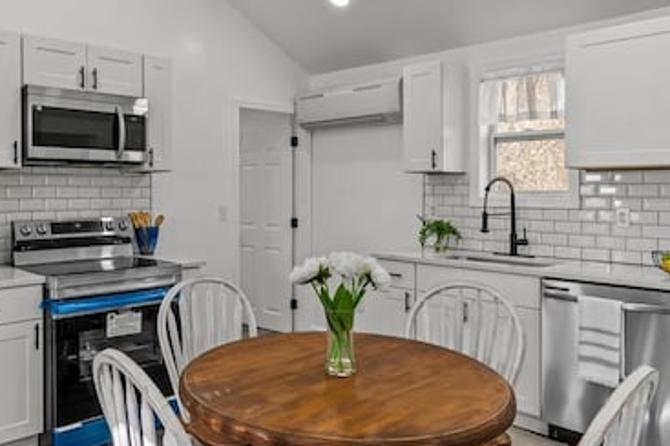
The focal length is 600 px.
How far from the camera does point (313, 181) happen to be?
5.49 meters

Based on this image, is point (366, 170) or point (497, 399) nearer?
point (497, 399)

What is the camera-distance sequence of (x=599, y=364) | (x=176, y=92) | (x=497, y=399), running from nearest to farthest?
(x=497, y=399), (x=599, y=364), (x=176, y=92)

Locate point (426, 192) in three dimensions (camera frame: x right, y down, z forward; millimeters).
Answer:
(671, -243, 4791)

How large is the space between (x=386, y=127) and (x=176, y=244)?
6.33 feet

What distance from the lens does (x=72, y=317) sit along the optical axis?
2.95m

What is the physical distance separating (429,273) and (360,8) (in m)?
1.96

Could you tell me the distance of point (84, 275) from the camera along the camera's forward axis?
300cm

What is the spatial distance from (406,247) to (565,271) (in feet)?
4.95

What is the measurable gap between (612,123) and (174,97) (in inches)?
111

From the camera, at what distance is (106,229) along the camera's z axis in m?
3.81

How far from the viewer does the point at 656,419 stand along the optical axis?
3274mm

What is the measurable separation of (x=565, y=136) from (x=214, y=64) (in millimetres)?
2512

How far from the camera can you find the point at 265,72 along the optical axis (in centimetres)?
502

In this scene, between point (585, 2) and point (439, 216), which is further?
point (439, 216)

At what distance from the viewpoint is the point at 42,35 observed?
11.4 ft

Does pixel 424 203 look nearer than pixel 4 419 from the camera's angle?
No

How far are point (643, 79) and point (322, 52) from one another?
8.02 ft

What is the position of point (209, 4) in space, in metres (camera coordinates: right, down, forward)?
(-0.99, -1.71, 4.52)

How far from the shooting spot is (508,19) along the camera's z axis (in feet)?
13.6

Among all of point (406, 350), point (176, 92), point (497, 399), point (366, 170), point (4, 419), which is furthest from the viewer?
point (366, 170)

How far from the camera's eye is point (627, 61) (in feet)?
11.5

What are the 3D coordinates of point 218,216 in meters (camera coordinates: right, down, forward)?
(-0.92, -0.05, 4.65)
